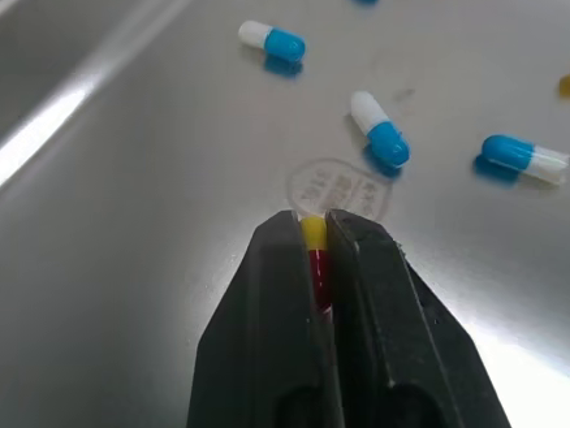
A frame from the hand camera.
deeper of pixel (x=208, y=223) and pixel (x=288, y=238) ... pixel (x=208, y=223)
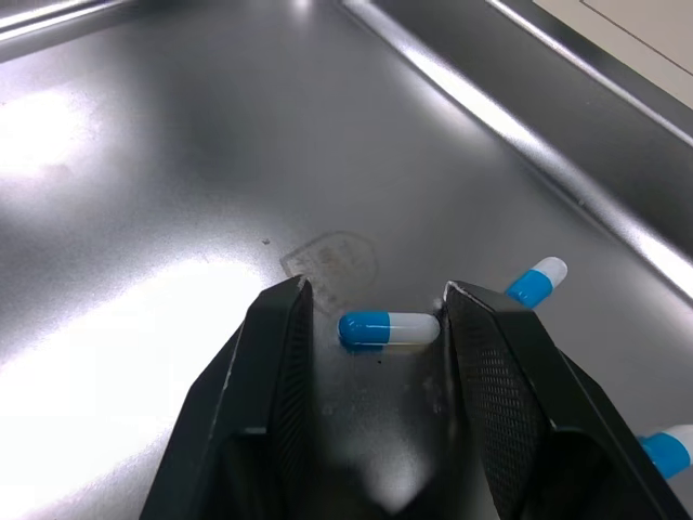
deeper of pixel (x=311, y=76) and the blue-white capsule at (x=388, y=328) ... pixel (x=311, y=76)
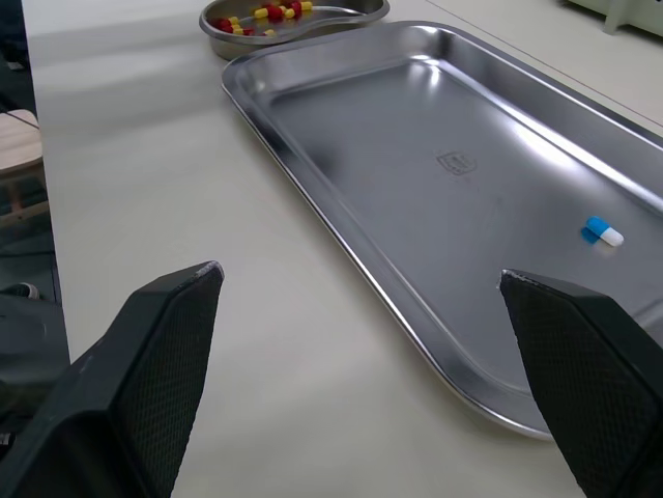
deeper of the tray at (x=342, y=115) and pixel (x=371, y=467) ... tray at (x=342, y=115)
